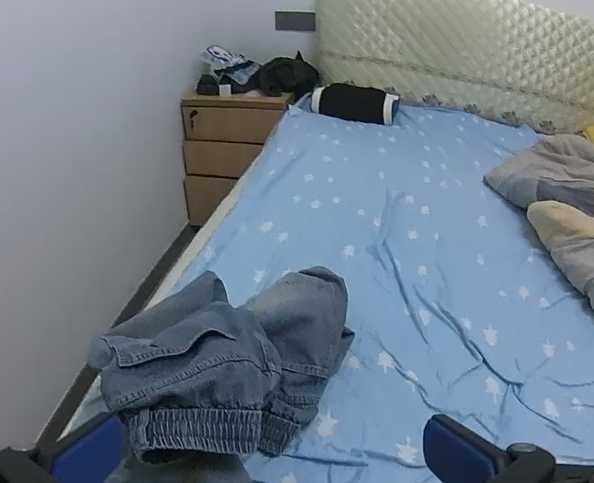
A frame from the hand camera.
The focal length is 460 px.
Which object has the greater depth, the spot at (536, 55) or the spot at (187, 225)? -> The spot at (187, 225) is more distant.
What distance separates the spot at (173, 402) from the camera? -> The camera is 1.4 ft from the spot at (173, 402).
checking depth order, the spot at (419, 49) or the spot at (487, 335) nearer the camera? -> Should be the spot at (487, 335).
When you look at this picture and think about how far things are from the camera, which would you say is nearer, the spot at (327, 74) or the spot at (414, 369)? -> The spot at (414, 369) is closer.
